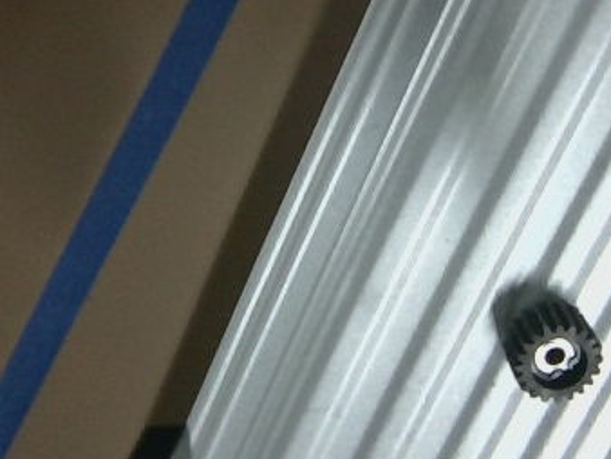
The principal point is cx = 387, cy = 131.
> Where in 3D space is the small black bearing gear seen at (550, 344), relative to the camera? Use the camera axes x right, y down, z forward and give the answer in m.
(0.039, 0.051, 0.200)
